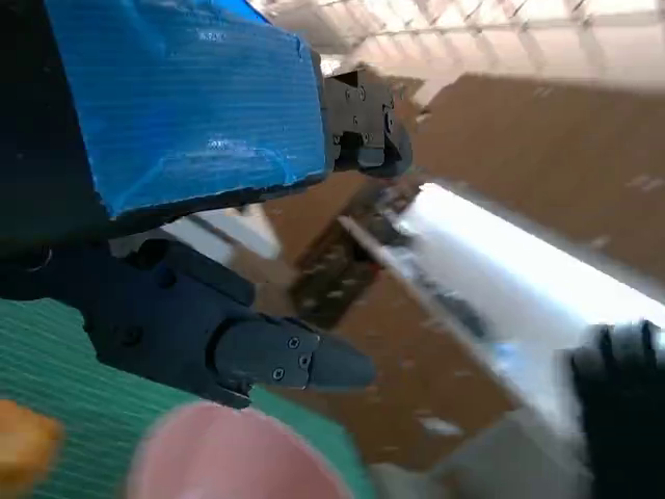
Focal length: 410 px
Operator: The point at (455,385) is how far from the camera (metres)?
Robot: 1.89 meters
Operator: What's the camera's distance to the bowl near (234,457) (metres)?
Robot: 0.34 meters
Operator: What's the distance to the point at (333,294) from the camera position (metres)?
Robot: 2.92 meters
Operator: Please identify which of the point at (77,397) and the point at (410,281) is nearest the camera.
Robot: the point at (77,397)
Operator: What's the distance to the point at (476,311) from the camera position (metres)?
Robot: 2.33 meters
